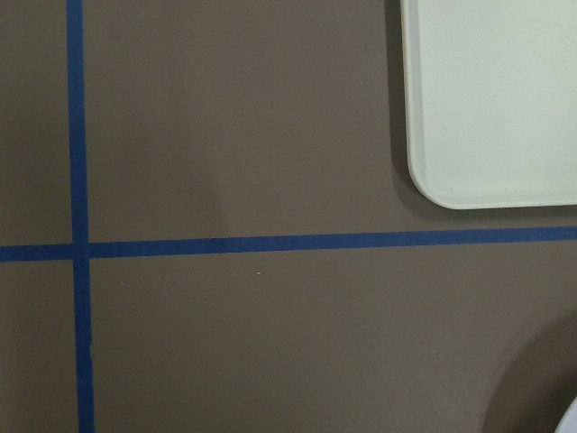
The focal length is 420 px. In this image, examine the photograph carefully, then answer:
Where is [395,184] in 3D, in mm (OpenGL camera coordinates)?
(73, 24, -287)

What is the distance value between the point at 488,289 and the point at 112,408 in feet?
0.86

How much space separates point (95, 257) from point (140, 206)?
0.141 ft

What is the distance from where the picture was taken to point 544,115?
0.29 meters

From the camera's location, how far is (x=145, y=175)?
0.27 m

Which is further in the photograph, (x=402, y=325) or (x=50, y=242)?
(x=402, y=325)

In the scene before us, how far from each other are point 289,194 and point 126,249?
111 mm

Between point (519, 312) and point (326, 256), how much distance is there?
5.64 inches

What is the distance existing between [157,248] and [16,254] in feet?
0.28

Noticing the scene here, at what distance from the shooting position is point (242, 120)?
0.909 feet

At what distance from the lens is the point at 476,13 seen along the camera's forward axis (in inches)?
11.47

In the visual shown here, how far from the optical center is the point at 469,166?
289mm

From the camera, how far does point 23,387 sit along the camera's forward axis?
10.31 inches

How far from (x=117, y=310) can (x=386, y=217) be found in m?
0.19

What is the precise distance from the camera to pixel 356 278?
0.28 m

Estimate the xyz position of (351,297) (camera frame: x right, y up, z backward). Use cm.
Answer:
(4.2, -5.3, -28.3)

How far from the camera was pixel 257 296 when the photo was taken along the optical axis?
0.28m

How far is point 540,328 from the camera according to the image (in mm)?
296

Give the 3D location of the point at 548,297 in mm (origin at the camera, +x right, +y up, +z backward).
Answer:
(184, -56, -297)
